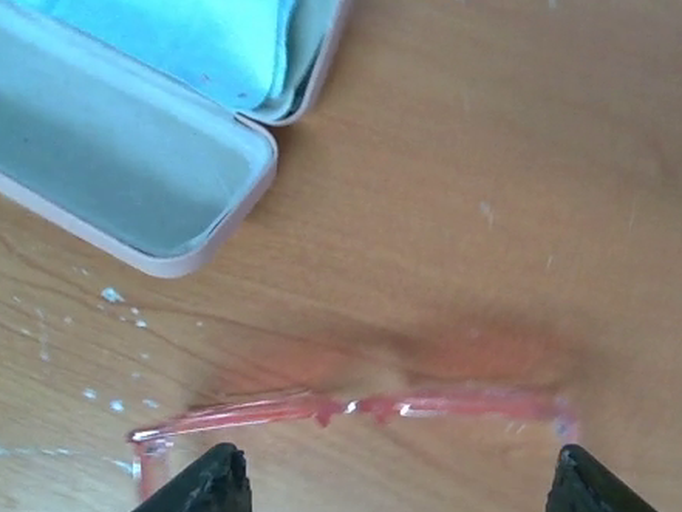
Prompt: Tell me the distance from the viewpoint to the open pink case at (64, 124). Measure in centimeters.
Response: 24

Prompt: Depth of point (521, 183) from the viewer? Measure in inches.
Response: 9

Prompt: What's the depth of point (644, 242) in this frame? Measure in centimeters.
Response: 22

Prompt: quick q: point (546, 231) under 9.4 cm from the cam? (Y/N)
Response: N

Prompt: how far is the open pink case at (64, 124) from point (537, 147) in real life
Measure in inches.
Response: 7

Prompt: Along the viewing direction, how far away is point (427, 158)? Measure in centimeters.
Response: 23

